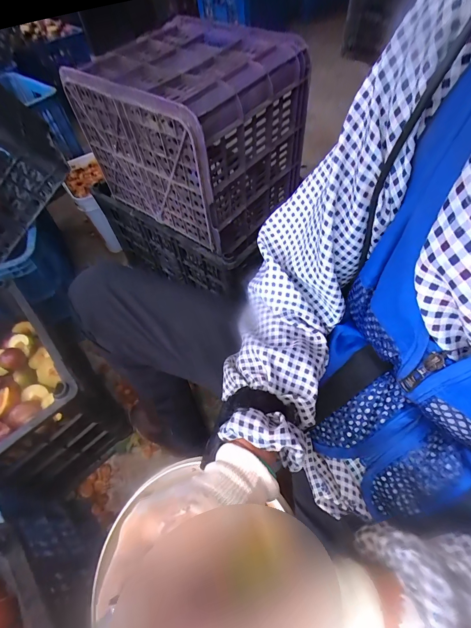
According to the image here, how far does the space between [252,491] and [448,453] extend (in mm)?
181

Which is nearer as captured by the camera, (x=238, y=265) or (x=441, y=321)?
(x=441, y=321)

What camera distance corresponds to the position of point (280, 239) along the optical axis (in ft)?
1.126

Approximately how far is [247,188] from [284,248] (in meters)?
0.342

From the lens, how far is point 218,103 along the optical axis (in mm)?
469

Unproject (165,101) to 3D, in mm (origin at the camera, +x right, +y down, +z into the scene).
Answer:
(-102, -309, 446)

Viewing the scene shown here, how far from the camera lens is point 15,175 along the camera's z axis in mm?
632

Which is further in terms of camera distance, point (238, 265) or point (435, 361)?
point (238, 265)

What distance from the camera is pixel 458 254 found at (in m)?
0.138

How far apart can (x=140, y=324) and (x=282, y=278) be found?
0.712ft

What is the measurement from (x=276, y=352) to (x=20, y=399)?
528 millimetres

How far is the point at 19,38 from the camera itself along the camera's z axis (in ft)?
3.522

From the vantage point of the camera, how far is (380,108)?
0.199 m

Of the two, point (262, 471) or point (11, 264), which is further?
point (11, 264)

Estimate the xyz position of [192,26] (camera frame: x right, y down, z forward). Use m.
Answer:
(-0.094, -0.627, 0.670)

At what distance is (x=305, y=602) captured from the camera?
0.188 metres

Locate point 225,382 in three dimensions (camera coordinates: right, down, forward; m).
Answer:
(-0.010, 0.071, 0.317)

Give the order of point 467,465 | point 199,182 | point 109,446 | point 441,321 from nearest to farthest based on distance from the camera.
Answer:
point 441,321
point 467,465
point 199,182
point 109,446

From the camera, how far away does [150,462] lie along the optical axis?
0.689m

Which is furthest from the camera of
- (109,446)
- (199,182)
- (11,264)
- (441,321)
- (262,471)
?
(109,446)

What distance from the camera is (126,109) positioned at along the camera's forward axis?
0.490 meters

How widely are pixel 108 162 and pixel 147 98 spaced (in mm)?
263

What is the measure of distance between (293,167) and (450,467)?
649mm
